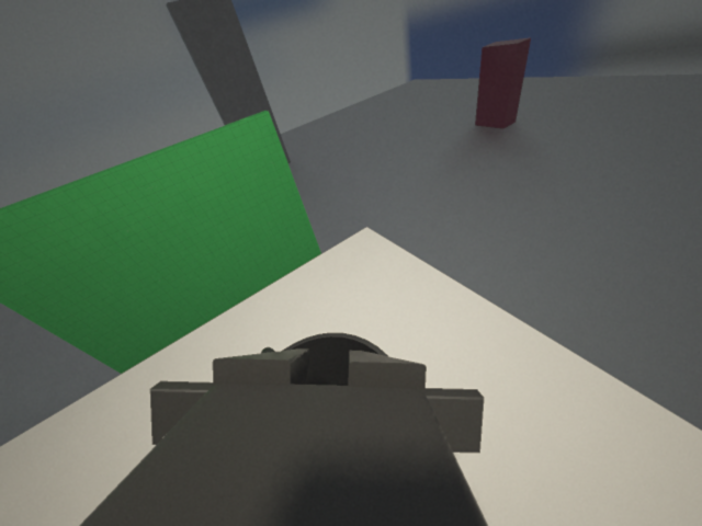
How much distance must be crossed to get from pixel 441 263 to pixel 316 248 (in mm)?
939

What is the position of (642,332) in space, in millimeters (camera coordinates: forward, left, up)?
(1001, -1093, -261)

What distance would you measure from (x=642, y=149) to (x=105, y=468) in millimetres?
2957

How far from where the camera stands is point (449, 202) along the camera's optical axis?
1897mm

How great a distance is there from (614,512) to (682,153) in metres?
2.71

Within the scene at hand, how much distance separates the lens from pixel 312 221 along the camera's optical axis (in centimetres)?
209.3

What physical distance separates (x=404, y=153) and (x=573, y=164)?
53.93 inches

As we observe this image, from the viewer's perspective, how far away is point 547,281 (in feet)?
4.10

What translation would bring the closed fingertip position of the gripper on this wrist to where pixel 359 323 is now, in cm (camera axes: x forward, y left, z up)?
(14.4, -2.0, -1.6)

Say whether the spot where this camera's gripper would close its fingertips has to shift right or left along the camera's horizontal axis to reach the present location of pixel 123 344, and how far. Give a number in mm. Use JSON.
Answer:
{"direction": "left", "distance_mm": 482}

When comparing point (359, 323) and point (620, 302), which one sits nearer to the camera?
point (359, 323)

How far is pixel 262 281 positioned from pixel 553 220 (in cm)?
165.6

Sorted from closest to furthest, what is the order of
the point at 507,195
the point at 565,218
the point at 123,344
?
the point at 123,344, the point at 565,218, the point at 507,195

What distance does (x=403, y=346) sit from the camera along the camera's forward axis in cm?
25.3

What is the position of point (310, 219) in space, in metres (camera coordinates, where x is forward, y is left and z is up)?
(2.122, 0.319, 0.345)

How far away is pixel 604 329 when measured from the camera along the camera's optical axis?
1.04m

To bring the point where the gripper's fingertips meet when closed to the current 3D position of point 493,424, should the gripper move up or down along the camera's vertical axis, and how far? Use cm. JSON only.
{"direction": "down", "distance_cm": 6.9}

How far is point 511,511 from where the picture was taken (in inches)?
6.32

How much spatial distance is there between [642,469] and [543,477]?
56 mm

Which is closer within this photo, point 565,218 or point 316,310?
point 316,310

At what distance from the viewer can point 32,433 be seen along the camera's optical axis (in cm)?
26.8

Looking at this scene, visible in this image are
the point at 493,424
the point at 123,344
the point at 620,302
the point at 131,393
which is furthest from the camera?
the point at 620,302

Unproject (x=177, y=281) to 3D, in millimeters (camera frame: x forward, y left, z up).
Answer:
(580, 378, -39)

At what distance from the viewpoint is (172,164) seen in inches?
18.94

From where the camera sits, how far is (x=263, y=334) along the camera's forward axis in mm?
299

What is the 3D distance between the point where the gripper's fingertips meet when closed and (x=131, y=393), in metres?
0.27
